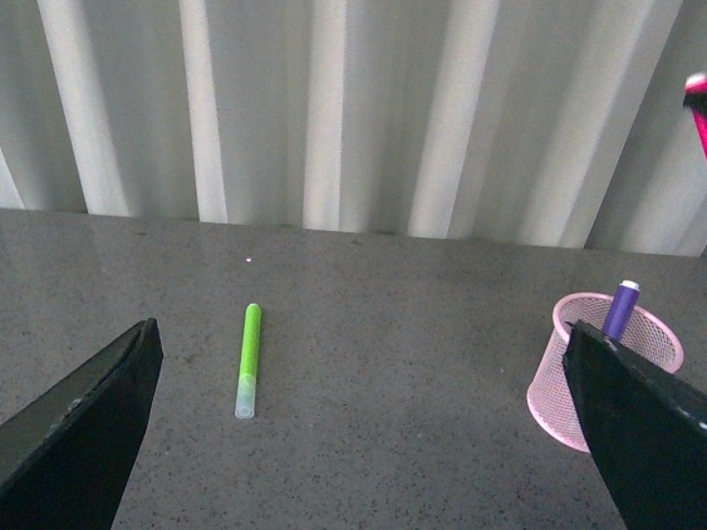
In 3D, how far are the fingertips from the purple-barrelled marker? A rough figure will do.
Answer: 38 cm.
